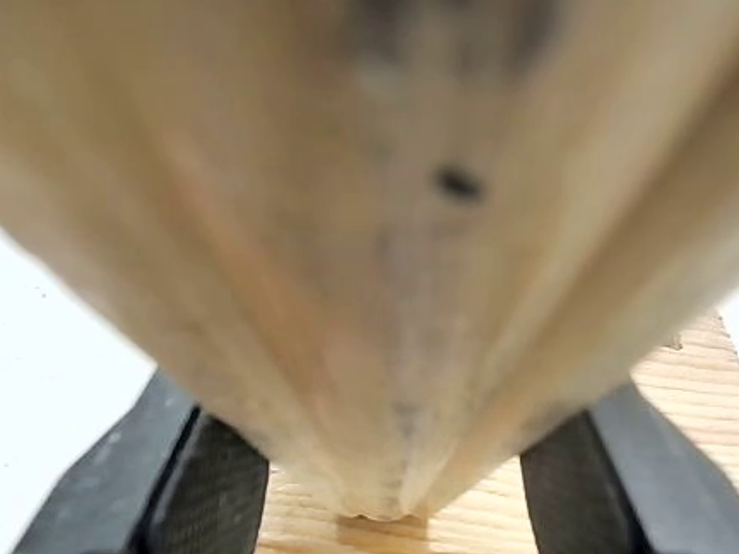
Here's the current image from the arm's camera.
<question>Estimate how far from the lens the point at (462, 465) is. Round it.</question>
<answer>3in.</answer>
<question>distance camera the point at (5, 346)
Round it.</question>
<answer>9in.</answer>
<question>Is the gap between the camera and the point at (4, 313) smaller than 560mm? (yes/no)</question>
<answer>Yes.</answer>
